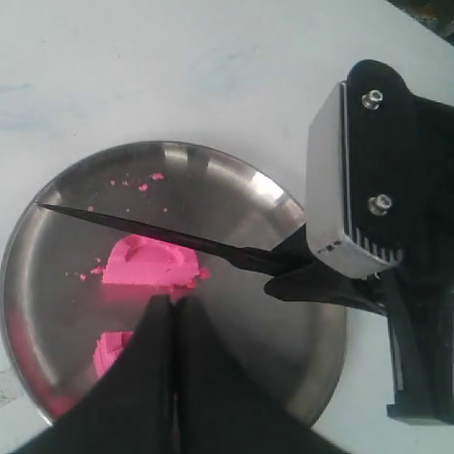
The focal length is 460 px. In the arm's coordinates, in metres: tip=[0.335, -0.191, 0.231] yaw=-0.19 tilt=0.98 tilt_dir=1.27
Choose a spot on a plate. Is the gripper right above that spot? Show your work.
Plate: at (211, 196)
Going straight down, the gripper lands at: (111, 450)
Offset right in the picture ≈ 0.073 m
Offset up in the picture ≈ 0.202 m
Picture right, in the arm's axes = (cos(yaw), sin(yaw)) = (cos(-0.19), sin(-0.19)) = (0.982, -0.189)
Picture up, in the arm's axes = (-sin(yaw), cos(yaw)) = (0.189, 0.982)
Move = offset right · picture right + offset up · picture up = 0.073 · (0.982, -0.189) + 0.202 · (0.189, 0.982) = (0.110, 0.185) m
Goal = tip + move = (0.335, -0.191) + (0.110, 0.185) = (0.445, -0.006) m
Length of the move = √(0.110² + 0.185²) = 0.215 m
Lined up (within 0.02 m)? 0.215 ≥ 0.02, so no
